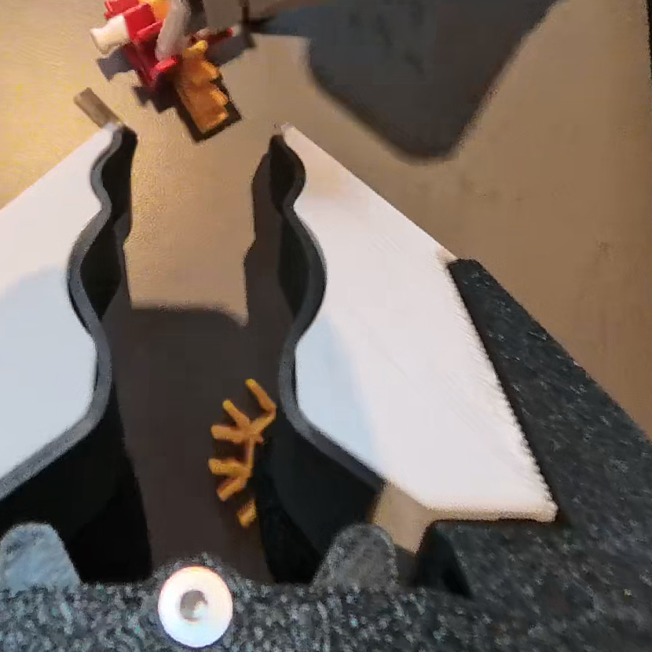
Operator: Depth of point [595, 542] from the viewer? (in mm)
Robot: 71 millimetres
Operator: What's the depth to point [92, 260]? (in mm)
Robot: 93 millimetres
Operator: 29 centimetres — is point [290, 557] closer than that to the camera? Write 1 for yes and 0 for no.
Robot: 1
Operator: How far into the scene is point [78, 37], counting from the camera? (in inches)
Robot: 5.3 inches
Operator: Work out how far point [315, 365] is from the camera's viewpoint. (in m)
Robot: 0.081 metres
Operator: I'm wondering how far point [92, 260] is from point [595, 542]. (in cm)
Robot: 7.1 centimetres
